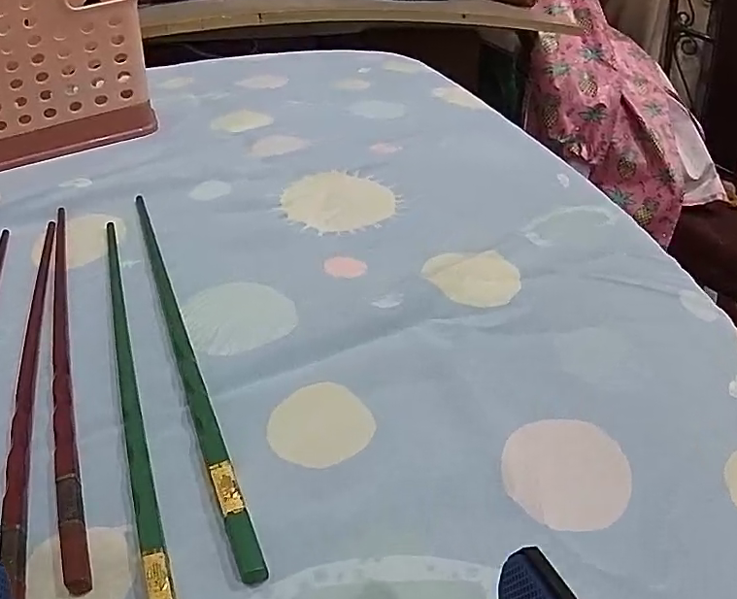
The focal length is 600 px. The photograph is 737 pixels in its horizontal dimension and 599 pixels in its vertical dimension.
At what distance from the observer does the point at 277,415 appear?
0.647 ft

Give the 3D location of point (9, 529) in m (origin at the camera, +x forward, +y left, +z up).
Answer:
(0.146, 0.106, -0.067)

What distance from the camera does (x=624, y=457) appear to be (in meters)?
0.190

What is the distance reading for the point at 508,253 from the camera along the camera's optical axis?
288mm

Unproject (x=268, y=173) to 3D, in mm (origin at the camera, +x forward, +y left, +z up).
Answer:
(349, 57, 76)

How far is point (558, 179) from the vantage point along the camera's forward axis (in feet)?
1.204

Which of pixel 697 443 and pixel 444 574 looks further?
pixel 697 443

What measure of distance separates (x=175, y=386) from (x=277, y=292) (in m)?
0.066

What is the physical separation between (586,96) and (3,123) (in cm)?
87.2

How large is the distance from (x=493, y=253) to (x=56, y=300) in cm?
20.4

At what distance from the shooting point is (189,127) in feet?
1.366

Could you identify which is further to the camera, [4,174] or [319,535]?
[4,174]

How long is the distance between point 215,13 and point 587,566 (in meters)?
0.759

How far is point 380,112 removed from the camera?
0.448 m

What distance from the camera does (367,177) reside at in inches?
13.75

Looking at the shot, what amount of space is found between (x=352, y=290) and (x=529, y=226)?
113 millimetres

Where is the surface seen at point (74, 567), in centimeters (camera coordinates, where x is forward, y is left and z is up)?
(14.0, 8.0, -7.3)

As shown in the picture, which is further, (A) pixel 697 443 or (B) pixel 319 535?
(A) pixel 697 443

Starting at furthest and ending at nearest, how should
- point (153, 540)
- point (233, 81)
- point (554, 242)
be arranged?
point (233, 81) > point (554, 242) > point (153, 540)

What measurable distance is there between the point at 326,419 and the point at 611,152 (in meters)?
0.943

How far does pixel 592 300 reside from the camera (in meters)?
0.262

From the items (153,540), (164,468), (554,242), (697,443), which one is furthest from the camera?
(554,242)

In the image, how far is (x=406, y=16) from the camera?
29.80 inches
